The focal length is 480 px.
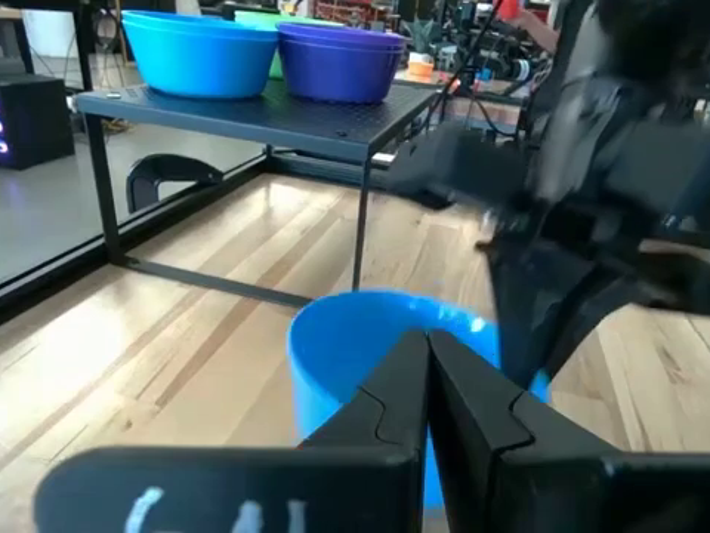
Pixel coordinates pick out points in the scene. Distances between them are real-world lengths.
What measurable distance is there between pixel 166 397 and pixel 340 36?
0.994ft

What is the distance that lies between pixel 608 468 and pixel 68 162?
3.736 m

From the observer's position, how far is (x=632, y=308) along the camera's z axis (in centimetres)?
41.9

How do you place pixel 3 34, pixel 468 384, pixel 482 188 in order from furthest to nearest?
pixel 3 34 > pixel 482 188 > pixel 468 384

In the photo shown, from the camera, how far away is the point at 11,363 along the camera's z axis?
30.4cm

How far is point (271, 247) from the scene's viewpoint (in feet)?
1.551

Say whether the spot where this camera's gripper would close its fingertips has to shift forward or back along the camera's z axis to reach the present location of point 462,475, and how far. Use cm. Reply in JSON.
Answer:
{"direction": "back", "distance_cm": 3.4}

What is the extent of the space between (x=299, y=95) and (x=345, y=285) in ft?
0.579

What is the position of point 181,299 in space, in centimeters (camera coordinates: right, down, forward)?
(-13.4, 2.6, 38.1)

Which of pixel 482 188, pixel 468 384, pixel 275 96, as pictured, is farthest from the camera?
pixel 275 96

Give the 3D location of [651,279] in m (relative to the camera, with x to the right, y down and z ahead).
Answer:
(0.144, 0.006, 0.222)

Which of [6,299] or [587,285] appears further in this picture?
[6,299]

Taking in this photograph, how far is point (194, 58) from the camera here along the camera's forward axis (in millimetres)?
367

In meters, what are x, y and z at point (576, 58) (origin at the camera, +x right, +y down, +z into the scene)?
(0.101, -0.095, 0.211)

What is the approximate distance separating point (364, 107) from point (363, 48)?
49 mm

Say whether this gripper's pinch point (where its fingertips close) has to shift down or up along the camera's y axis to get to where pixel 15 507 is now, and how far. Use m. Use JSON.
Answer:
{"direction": "down", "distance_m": 0.087}

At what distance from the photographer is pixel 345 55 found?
40.3cm

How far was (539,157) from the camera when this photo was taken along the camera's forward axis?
214mm

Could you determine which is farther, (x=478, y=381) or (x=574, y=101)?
(x=574, y=101)

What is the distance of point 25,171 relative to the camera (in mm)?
3004

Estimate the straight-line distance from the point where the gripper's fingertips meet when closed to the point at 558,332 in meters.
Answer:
0.137

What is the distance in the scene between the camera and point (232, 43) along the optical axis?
370 millimetres

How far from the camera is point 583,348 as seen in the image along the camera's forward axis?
0.360 meters

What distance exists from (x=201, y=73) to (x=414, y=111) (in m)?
0.186

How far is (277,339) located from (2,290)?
0.192m

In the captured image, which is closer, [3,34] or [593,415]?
[593,415]

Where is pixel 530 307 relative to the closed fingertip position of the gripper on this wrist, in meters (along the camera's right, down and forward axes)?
(0.064, -0.001, 0.109)
